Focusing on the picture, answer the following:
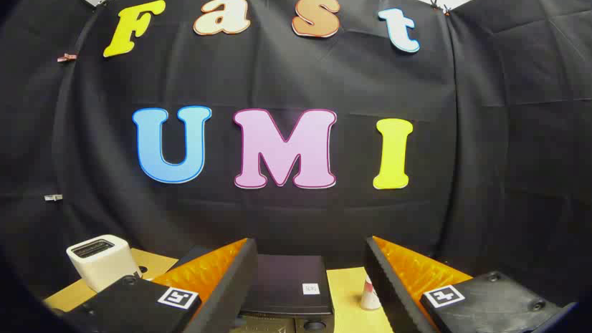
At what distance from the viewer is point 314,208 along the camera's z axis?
0.850 meters

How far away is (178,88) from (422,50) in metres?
1.074

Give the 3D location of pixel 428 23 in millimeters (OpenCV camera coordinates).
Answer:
(672, -819, 835)

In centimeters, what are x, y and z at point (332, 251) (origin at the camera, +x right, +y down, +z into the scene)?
(14.0, 38.7, 86.9)

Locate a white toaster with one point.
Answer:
(100,259)

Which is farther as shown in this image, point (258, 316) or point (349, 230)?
point (349, 230)

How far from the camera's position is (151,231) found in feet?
2.652

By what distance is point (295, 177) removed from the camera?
83.5cm

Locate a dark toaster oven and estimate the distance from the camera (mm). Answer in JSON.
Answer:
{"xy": [289, 301], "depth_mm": 348}

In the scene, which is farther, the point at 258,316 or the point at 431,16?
the point at 431,16

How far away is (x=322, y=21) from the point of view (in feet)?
2.627

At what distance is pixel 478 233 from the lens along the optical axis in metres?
0.763

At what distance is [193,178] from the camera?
80.8 centimetres

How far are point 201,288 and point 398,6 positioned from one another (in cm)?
132.4

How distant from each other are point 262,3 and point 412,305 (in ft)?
3.675

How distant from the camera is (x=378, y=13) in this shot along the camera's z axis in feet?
2.651

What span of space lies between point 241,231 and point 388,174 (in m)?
0.610

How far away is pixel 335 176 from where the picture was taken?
846mm
